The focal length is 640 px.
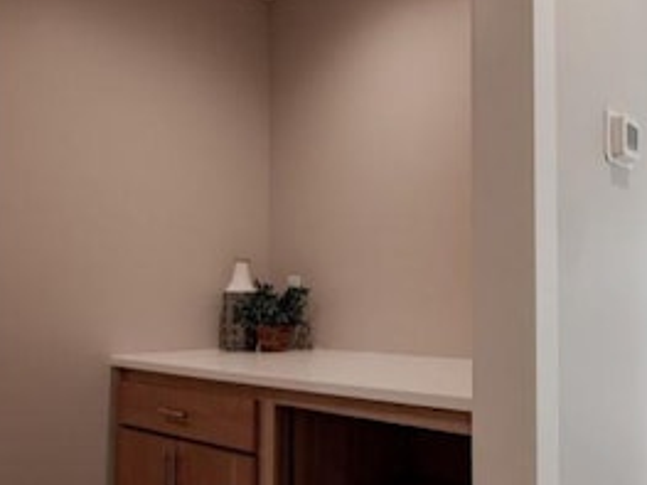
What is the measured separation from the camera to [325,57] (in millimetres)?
2639

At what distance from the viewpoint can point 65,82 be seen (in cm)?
243

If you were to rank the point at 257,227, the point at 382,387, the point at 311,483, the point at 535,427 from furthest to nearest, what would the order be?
the point at 257,227 → the point at 311,483 → the point at 382,387 → the point at 535,427

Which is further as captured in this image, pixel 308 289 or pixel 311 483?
pixel 308 289

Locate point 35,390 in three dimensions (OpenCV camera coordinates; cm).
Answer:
(-86, 47, 230)

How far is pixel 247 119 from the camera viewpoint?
9.27ft

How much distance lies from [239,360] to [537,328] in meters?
1.32

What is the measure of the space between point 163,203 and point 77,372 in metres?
0.65

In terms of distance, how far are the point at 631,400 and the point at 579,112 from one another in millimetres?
679

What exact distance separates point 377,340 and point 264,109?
1.14 m

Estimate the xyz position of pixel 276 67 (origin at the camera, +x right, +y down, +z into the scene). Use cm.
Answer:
(-16, -73, 287)

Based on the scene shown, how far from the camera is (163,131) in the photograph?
2.61 m

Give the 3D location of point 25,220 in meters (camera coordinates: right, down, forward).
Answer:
(-0.88, -0.06, 2.32)

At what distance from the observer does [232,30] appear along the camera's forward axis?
9.29ft

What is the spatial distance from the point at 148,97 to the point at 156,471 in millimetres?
1315

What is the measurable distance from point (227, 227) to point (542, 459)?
73.6 inches

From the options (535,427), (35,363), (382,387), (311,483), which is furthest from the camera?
(35,363)

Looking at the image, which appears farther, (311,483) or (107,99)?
(107,99)

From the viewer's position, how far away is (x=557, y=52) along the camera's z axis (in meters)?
1.18

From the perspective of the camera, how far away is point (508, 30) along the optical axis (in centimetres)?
115

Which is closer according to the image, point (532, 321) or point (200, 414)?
point (532, 321)

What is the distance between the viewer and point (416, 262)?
222cm

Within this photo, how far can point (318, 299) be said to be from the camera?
2591 mm
